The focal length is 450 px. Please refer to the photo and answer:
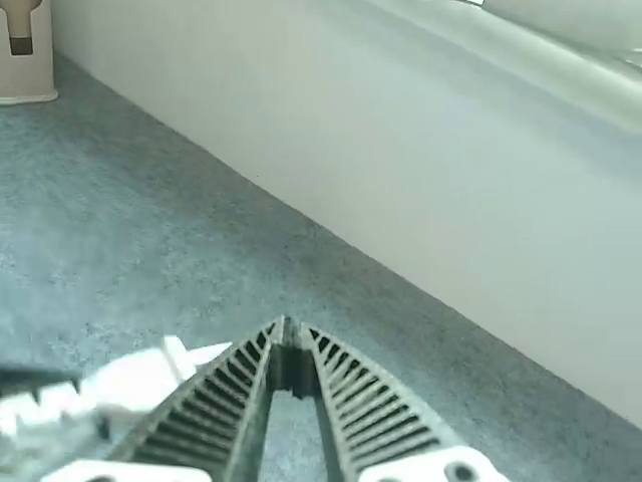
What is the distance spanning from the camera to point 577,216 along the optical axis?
0.377m

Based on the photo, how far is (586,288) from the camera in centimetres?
40.0

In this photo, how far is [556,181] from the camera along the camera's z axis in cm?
37.3

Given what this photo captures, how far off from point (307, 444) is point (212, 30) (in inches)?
16.61

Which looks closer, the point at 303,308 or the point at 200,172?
the point at 303,308

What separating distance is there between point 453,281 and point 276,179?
232 millimetres

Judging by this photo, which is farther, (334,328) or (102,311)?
(334,328)

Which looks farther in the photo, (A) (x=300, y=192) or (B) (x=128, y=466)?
(A) (x=300, y=192)

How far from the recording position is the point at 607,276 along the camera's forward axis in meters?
0.386

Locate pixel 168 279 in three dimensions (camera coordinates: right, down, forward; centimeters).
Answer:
(-13.9, 3.2, 38.1)

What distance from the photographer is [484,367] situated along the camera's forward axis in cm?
42.8

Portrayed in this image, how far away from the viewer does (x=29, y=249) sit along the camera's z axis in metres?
0.360

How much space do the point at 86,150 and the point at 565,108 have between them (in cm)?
44.4

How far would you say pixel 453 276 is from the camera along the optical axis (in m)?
0.463

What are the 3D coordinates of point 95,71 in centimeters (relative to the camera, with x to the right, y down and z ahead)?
(-30.8, -21.9, 58.7)

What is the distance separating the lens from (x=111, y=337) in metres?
0.328

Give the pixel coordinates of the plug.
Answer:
(140, 383)

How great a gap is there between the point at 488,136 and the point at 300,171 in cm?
20.9

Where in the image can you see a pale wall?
(401,151)
